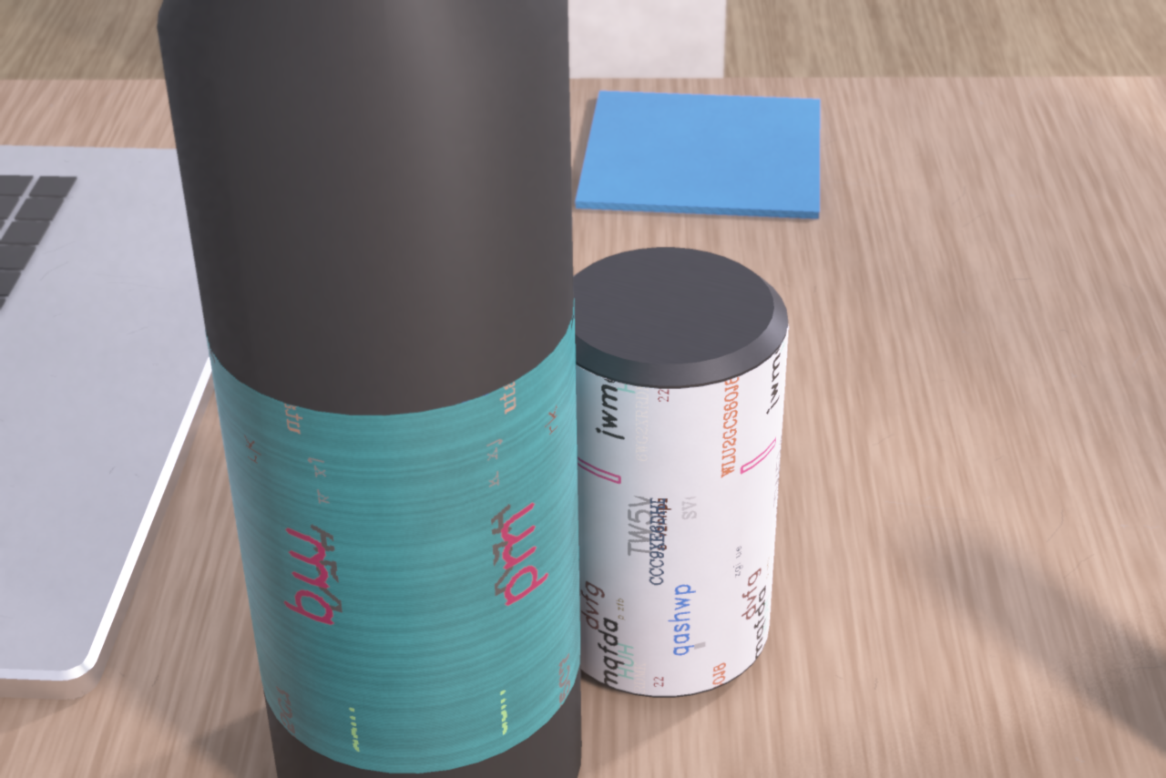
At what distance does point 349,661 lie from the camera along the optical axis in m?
0.45

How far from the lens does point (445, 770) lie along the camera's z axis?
0.47 metres

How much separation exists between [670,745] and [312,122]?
24.4 centimetres

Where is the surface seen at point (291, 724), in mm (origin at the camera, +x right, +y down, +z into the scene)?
(-76, 88, 481)

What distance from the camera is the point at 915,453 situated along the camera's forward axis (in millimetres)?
643

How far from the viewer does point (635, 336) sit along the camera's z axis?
19.19 inches

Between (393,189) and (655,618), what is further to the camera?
(655,618)

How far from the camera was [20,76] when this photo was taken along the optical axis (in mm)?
2513

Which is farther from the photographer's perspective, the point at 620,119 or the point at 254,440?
the point at 620,119

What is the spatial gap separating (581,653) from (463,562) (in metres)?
0.12

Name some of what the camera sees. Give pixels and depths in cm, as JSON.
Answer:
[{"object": "can", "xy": [676, 466], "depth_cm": 49.2}]

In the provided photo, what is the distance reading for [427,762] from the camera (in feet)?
1.55

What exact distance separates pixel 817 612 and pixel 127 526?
22.4cm

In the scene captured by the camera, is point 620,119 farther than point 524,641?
Yes

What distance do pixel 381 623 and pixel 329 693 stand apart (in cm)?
3.2

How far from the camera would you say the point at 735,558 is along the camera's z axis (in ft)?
1.70

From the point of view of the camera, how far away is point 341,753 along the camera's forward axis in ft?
1.56

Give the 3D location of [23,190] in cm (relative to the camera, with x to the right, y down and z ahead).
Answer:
(-23.6, -8.3, 77.3)
